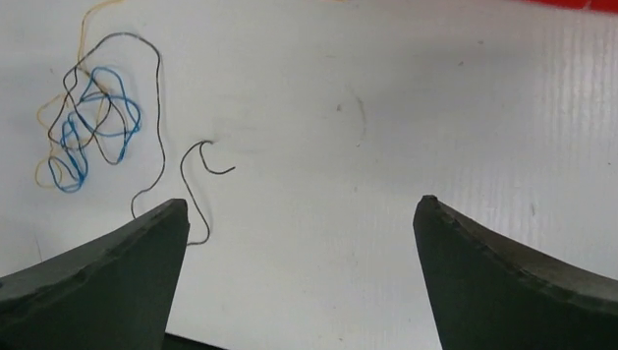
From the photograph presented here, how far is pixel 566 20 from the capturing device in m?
0.233

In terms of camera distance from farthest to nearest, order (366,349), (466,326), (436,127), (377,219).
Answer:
1. (366,349)
2. (377,219)
3. (436,127)
4. (466,326)

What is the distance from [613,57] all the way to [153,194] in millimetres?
366

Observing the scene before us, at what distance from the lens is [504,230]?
0.278m

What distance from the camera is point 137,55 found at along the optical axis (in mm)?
364

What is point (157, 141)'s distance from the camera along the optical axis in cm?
38.0

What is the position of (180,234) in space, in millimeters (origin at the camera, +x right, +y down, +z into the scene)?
(-42, 19, 140)

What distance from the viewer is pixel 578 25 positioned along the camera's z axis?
232 mm

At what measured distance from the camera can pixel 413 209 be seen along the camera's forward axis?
300mm

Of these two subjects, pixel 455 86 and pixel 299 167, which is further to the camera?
pixel 299 167

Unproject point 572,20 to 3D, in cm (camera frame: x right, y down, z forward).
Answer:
(14.7, -8.6, 23.2)

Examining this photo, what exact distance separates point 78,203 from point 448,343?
436 mm

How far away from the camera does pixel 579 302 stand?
0.063m

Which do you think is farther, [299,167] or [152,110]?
[152,110]

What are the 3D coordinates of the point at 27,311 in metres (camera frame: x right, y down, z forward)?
(-0.042, 0.020, 0.064)

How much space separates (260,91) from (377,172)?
4.25 inches

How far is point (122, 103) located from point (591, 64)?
1.195 ft

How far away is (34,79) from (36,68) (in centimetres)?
1.2

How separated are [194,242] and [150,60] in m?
0.167

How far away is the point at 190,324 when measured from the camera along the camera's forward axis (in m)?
0.428

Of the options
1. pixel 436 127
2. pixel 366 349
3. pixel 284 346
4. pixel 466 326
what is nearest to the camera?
pixel 466 326

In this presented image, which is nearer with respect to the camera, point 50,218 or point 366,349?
point 366,349

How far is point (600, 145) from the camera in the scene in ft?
0.798
